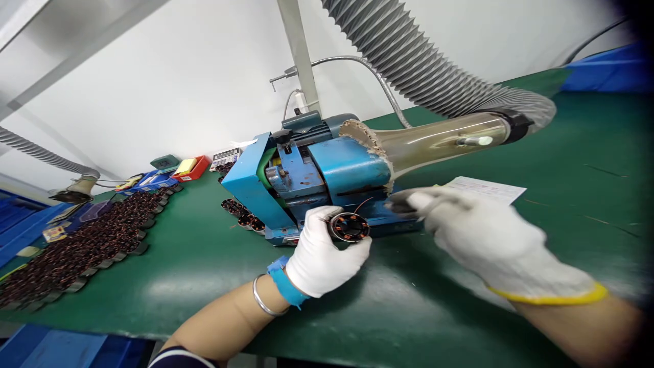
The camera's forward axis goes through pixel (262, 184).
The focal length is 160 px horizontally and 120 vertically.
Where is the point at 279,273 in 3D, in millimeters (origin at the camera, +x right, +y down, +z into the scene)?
(23, 157, 213)

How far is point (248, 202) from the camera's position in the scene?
9.69 inches

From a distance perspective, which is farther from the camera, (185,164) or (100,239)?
(185,164)

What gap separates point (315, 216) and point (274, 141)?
0.202m

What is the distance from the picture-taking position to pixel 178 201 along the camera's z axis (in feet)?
2.468

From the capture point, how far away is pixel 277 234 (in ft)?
1.025

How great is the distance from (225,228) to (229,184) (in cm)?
50.4

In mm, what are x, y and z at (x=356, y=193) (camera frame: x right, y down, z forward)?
(136, 20, 232)

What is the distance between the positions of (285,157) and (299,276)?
239 millimetres

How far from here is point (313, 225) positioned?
0.649 feet

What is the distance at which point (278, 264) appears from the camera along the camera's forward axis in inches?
8.85

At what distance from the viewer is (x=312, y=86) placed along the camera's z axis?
20.51 inches

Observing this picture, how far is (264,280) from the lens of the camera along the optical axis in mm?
224

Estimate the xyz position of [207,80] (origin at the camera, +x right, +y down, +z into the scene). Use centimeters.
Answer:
(-36.8, -93.4, 109.5)

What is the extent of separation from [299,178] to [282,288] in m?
0.187

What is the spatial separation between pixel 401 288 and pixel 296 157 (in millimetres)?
383

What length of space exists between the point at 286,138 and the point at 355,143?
117mm

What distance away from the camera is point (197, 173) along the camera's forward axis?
0.824 meters

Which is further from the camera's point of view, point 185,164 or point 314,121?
point 185,164

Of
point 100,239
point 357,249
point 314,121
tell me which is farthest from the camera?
point 100,239

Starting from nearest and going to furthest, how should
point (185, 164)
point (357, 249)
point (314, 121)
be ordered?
point (357, 249), point (314, 121), point (185, 164)

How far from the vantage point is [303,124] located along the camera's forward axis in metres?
0.401
